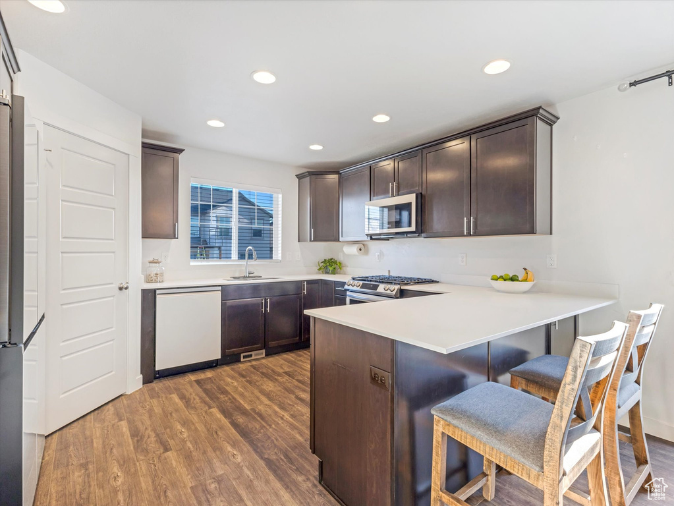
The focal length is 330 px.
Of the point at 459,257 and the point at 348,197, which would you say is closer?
the point at 459,257

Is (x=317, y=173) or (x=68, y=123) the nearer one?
(x=68, y=123)

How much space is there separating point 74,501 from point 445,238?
334 cm

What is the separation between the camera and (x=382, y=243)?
14.4ft

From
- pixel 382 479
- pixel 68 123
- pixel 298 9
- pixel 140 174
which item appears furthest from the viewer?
pixel 140 174

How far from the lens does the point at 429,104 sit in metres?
2.73

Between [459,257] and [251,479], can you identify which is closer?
[251,479]

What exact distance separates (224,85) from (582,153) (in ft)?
9.11

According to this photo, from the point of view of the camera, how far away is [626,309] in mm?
2367

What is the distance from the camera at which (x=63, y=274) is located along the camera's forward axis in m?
2.37

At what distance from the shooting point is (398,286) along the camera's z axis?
3277 millimetres

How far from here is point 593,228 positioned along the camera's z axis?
2.53m

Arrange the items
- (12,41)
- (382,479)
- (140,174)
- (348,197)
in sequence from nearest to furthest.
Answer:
(382,479), (12,41), (140,174), (348,197)

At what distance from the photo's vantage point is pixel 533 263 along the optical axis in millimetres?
2895

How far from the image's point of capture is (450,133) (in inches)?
134

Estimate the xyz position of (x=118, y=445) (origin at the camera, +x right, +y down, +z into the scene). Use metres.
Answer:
(-1.39, 1.23, 2.12)

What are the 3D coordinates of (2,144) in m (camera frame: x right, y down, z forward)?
(-1.27, -0.41, 1.26)

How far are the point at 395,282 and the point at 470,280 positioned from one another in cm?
76

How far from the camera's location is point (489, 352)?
5.77ft

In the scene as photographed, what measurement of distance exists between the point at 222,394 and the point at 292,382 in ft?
2.07

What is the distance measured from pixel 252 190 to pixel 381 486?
3827mm

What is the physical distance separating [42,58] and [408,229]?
10.2 ft

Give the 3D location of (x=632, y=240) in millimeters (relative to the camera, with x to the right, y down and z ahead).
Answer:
(2082, -90, 2340)
